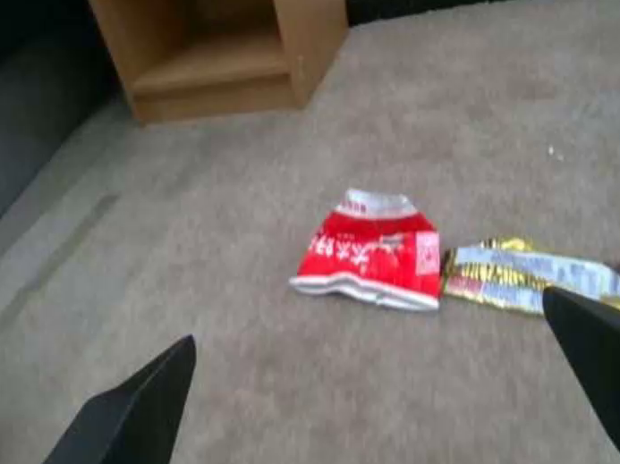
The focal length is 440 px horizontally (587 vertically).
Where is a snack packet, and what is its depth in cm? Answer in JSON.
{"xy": [374, 251], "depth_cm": 46.7}
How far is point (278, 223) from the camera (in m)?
0.581
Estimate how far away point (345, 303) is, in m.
0.461
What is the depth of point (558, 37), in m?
0.731
